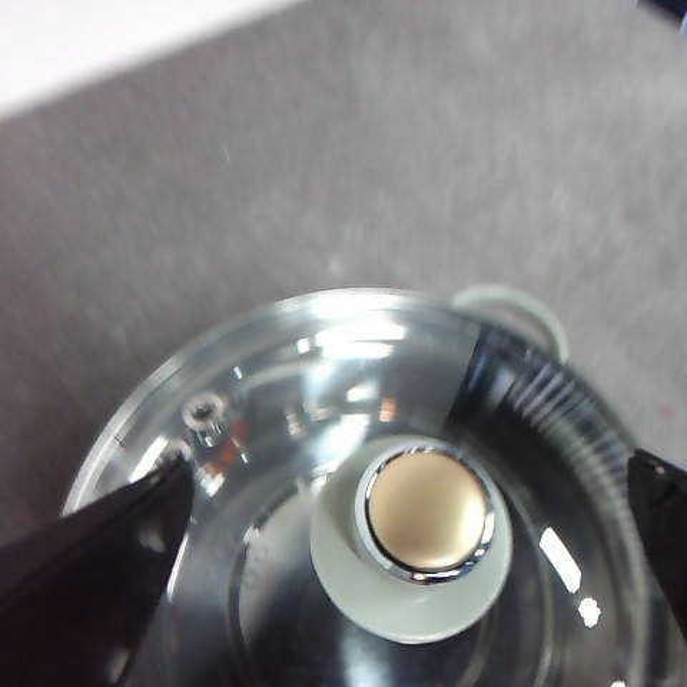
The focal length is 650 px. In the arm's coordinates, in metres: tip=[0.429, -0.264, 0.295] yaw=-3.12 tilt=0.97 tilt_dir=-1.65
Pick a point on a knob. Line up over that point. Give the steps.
Knob: at (428, 514)
Spot straight below the gripper: (369, 598)
Gap right in the picture ≈ 0.016 m
Gap up in the picture ≈ 0.021 m
Picture right, in the arm's axes = (cos(yaw), sin(yaw)) = (cos(-3.12), sin(-3.12)) = (-1.000, -0.022)
Picture up, in the arm's axes = (-sin(yaw), cos(yaw)) = (0.022, -1.000)
Move = gap right × picture right + gap up × picture up = 0.016 × (-1.000, -0.022) + 0.021 × (0.022, -1.000) = (-0.016, -0.021) m
Goal = tip + move = (0.429, -0.264) + (-0.016, -0.021) = (0.413, -0.285) m
Length of the move = √((-0.016)² + (-0.021)²) = 0.026 m
Lined up to begin with (within 0.02 m)? 0.026 ≥ 0.02, so no
